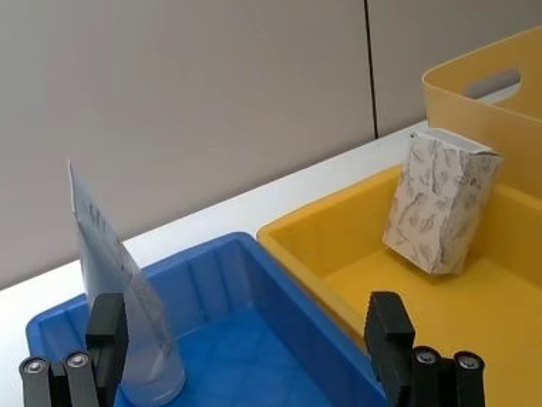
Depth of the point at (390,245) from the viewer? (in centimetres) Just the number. 45.4
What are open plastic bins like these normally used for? They are normally used for holding and sorting things.
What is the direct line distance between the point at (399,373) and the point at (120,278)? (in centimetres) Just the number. 16.9
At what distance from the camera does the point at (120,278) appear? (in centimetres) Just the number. 27.9
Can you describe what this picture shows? Two black gripper fingers are in front of a blue bin with a translucent, tapered item in it and a yellow bin with a patterned box, on a white surface by a plain wall.
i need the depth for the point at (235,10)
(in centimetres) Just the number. 50.9
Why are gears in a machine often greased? Grease reduces friction and wear between the moving teeth.
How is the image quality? Slightly soft, with even lighting.
